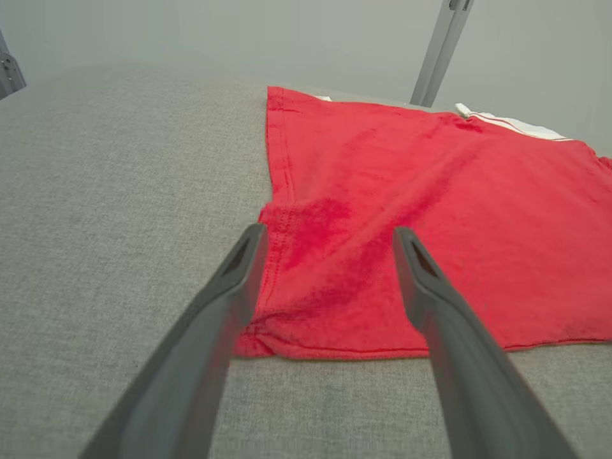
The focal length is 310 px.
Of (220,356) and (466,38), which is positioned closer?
(220,356)

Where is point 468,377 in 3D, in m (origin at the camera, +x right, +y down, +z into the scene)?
(0.032, 0.029, 0.059)

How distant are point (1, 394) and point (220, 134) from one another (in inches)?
8.87

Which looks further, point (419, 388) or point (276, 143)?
point (276, 143)

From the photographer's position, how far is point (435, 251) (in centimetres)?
21.5

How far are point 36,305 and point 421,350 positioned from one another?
0.207 metres

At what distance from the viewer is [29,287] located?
17.0cm

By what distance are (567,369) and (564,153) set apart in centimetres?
28.9

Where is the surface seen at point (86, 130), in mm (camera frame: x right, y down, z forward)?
(-192, -87, 272)

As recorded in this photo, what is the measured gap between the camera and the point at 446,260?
21.1 cm

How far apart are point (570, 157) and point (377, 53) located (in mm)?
467

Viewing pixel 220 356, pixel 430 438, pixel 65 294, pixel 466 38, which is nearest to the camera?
pixel 220 356

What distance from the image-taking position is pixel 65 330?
16.0 cm

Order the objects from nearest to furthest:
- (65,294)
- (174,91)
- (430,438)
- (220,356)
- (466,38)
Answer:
(220,356) < (430,438) < (65,294) < (174,91) < (466,38)

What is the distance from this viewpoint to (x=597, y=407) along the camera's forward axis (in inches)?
6.46

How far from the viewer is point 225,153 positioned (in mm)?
265

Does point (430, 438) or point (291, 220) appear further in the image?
point (291, 220)

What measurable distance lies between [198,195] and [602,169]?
440mm

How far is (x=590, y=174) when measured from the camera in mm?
306

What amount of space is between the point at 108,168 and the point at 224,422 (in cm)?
19.8

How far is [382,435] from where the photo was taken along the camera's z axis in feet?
0.488

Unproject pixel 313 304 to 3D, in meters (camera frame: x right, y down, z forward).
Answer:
(0.004, 0.039, 0.165)

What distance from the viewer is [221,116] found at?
1.019 feet
